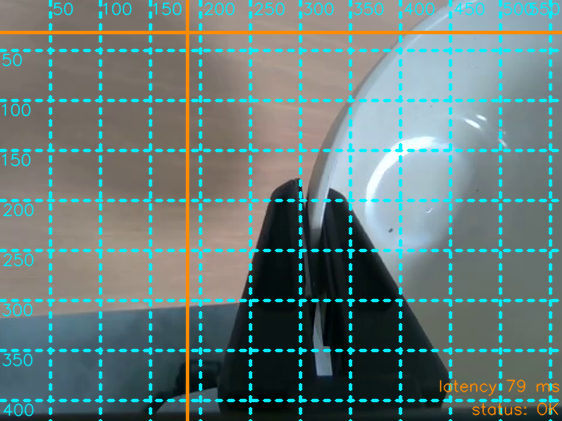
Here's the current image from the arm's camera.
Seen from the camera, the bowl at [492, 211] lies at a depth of 7 inches.
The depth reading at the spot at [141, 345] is 36 inches.
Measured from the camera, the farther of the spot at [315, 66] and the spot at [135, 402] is the spot at [135, 402].
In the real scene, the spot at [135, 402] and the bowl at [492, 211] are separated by 38 inches, point to point.
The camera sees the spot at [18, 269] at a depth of 7 inches.
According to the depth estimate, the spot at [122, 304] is 8 inches from the camera.
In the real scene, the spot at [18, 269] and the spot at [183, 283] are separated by 3 inches, point to point.
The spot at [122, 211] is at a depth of 8 inches.
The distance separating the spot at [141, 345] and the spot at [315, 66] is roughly 33 inches.
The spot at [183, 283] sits 9 inches from the camera.
